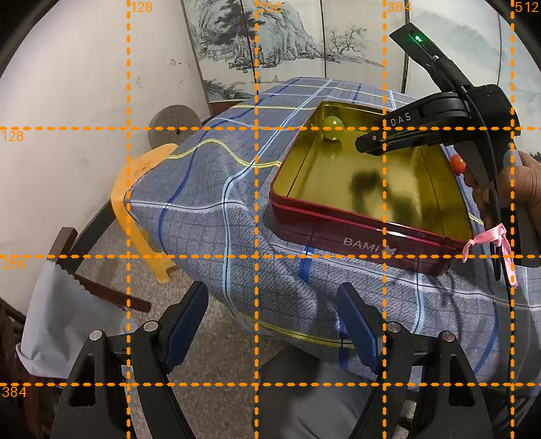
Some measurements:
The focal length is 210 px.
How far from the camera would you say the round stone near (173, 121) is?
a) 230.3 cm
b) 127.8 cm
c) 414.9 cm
b
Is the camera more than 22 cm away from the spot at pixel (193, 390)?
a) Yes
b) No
a
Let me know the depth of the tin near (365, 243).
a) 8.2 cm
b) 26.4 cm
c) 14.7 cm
c
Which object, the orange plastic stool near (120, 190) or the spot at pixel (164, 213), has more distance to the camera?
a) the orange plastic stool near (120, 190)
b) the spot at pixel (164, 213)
a
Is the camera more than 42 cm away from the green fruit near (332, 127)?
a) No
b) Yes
a
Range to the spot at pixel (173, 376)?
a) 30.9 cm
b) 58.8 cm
b
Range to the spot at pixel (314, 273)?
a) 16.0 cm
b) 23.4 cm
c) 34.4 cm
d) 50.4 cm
a
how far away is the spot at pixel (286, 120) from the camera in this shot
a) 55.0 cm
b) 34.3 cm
b
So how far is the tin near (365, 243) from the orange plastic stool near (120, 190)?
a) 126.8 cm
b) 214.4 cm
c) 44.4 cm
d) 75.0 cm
d
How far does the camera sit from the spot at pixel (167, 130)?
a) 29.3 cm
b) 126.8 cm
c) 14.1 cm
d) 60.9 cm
b
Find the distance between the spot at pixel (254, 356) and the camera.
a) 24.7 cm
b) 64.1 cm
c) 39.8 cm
b
